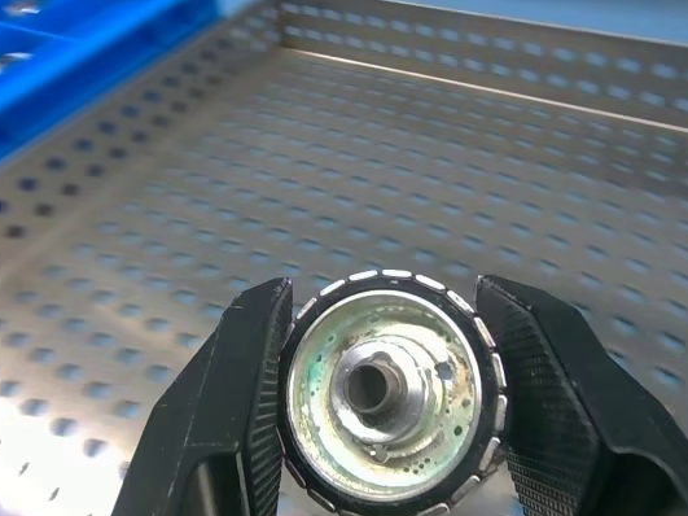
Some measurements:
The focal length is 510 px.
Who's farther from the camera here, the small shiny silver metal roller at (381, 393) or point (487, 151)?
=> Point (487, 151)
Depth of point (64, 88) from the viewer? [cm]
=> 24.0 centimeters
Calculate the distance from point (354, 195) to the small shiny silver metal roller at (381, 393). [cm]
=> 17.7 centimeters
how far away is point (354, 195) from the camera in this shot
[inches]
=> 9.6 inches
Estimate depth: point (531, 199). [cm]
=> 23.5 centimeters
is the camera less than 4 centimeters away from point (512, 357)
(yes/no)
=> No
